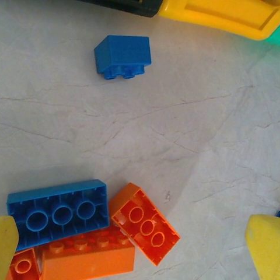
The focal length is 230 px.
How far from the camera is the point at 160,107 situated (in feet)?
0.681

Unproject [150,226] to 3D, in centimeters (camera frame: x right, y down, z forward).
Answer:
(0.9, 7.0, 18.6)

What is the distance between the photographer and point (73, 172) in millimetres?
173

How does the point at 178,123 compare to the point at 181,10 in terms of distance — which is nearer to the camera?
the point at 181,10

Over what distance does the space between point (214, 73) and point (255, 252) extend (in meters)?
0.186

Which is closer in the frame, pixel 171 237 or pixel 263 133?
pixel 171 237

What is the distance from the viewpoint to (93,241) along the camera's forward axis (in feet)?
0.528

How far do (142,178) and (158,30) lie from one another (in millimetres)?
131

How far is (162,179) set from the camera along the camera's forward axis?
213 mm

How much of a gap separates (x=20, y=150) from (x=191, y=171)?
0.155m

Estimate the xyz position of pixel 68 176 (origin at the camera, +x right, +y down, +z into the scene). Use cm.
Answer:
(-5.4, 2.8, 17.2)

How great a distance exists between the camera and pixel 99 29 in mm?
176

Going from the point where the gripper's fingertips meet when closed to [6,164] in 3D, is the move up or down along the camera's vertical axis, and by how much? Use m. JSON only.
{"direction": "up", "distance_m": 0.019}

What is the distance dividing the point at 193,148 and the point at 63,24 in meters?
0.157

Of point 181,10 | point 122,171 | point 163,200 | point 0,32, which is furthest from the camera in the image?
point 163,200

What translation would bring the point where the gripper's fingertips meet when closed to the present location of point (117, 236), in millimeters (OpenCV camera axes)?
(-13, 36, 75)

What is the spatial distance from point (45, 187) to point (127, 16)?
0.151m

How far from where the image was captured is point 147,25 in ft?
0.644

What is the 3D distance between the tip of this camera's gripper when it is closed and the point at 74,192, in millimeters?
78

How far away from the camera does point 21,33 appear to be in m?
0.151

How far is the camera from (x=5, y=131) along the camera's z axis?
15.0cm

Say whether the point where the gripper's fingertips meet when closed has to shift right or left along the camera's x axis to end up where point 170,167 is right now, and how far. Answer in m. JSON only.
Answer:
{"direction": "right", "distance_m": 0.032}

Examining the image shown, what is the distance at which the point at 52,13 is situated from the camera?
0.524 ft

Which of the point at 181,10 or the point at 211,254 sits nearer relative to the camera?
the point at 181,10

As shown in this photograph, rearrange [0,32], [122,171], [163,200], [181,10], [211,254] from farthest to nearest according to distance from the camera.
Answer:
1. [211,254]
2. [163,200]
3. [122,171]
4. [181,10]
5. [0,32]

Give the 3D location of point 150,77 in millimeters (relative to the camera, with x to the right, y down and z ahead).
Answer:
(9, -55, 200)
